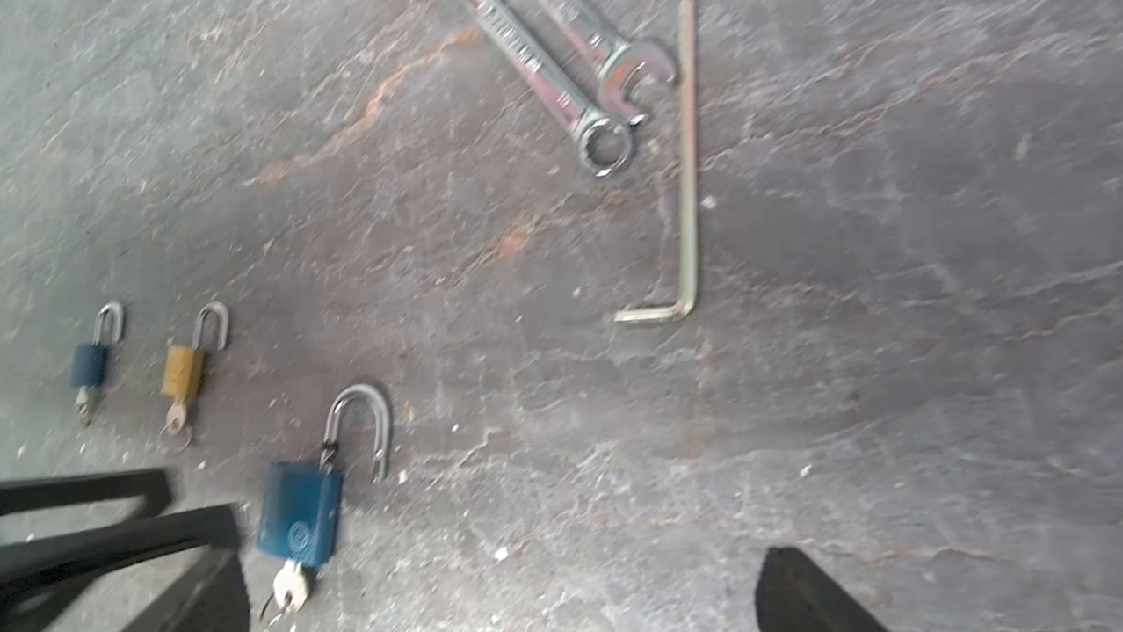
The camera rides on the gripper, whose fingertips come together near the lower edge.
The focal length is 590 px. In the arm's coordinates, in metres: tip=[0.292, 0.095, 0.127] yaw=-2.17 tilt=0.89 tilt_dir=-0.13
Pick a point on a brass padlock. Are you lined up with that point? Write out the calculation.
Brass padlock: at (186, 358)
Spot straight below the gripper: (673, 520)
Offset right in the image ≈ -0.254 m
Offset up in the image ≈ 0.066 m
Image right, in the arm's axes = (cos(yaw), sin(yaw)) = (cos(-2.17), sin(-2.17)) = (-0.564, -0.826)
Image up, in the arm's axes = (-sin(yaw), cos(yaw)) = (0.826, -0.564)
Move = offset right × image right + offset up × image up = -0.254 × (-0.564, -0.826) + 0.066 × (0.826, -0.564) = (0.198, 0.173) m
Target = tip + move = (0.292, 0.095) + (0.198, 0.173) = (0.490, 0.268) m
Length of the move = √(0.198² + 0.173²) = 0.263 m
Lined up (within 0.02 m)? 0.263 ≥ 0.02, so no
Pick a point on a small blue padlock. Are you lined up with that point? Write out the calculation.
Small blue padlock: at (303, 490)
Spot straight below the gripper: (673, 520)
Offset right in the image ≈ -0.158 m
Offset up in the image ≈ 0.006 m
Image right, in the arm's axes = (cos(yaw), sin(yaw)) = (cos(-2.17), sin(-2.17)) = (-0.564, -0.826)
Image up, in the arm's axes = (-sin(yaw), cos(yaw)) = (0.826, -0.564)
Move = offset right × image right + offset up × image up = -0.158 × (-0.564, -0.826) + 0.006 × (0.826, -0.564) = (0.094, 0.127) m
Target = tip + move = (0.292, 0.095) + (0.094, 0.127) = (0.386, 0.222) m
Length of the move = √(0.094² + 0.127²) = 0.158 m
Lined up (within 0.02 m)? 0.158 ≥ 0.02, so no
